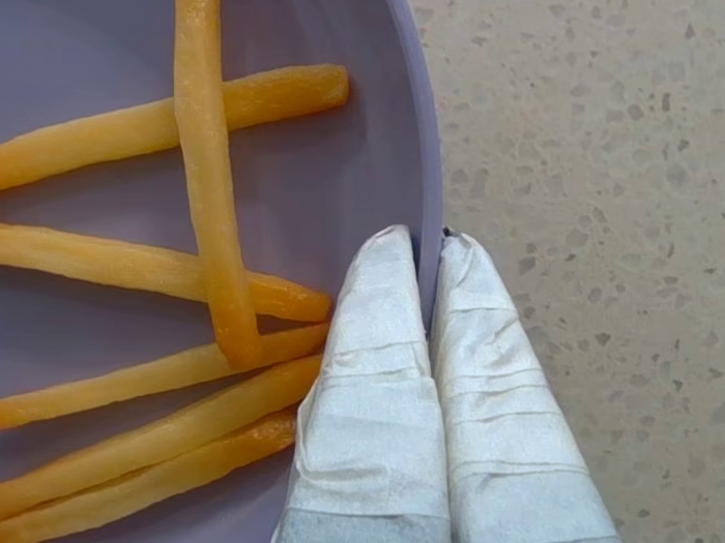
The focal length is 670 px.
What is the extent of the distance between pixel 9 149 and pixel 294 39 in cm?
7.4

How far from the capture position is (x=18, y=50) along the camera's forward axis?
0.17 m

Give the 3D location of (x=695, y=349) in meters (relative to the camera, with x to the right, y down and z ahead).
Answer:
(0.079, 0.018, 0.157)

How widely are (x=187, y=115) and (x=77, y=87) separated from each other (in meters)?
0.04

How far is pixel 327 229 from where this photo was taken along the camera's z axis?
6.12 inches

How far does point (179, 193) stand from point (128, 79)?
0.104ft

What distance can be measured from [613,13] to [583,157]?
3.4cm

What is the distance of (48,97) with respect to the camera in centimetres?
16.7

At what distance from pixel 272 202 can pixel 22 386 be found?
81mm

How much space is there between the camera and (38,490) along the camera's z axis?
15.8cm

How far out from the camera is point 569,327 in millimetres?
157

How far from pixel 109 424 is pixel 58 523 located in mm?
26

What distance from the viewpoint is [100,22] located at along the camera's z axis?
0.542 ft

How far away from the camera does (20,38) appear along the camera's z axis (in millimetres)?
167

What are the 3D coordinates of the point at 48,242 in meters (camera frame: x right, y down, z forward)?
(-0.075, -0.007, 0.159)

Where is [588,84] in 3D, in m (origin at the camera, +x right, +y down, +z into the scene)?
(0.053, -0.044, 0.156)

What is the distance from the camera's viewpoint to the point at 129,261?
0.512ft

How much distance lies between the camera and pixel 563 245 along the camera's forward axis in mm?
157
